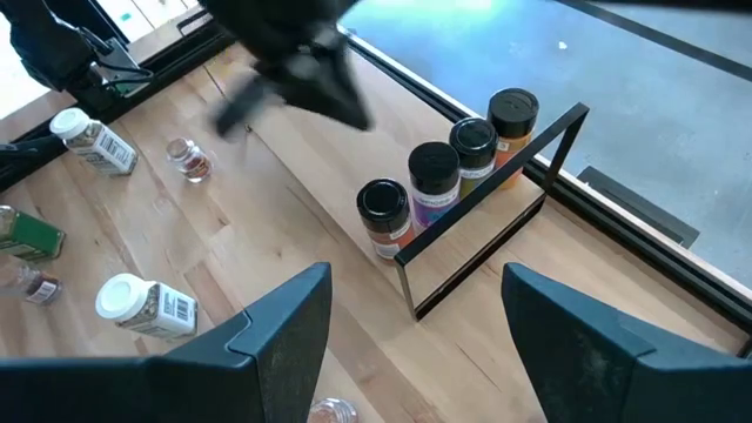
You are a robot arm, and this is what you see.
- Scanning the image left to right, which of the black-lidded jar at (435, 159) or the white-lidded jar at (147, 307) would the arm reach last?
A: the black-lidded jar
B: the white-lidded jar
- A
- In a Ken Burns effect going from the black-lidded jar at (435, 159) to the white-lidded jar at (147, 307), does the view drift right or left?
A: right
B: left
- B
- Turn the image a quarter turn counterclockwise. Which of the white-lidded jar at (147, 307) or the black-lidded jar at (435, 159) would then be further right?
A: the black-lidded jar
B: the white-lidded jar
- B
